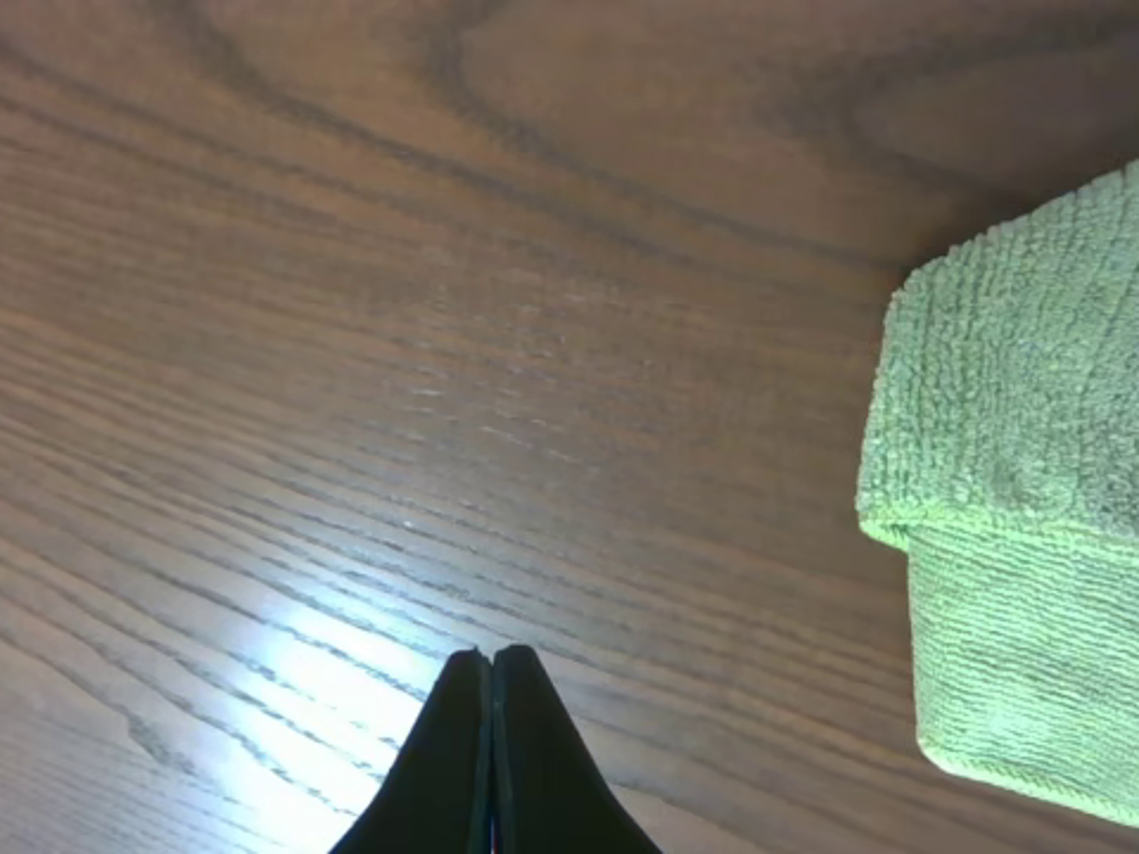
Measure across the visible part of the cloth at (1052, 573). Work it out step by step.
True size ≈ 14.1 cm
Opposite edges: (1052, 202), (1052, 800)
Size in the image = 800 - 202 = 598 px
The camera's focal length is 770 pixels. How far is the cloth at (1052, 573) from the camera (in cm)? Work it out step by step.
Depth = focal length · true size / size in the image = 770 · 14.1 / 598 = 18.2 cm
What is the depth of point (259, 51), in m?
0.239
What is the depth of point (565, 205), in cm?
21.8
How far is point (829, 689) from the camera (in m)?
0.208
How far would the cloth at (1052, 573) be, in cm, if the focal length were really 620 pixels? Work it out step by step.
Depth = focal length · true size / size in the image = 620 · 14.1 / 598 = 14.6 cm
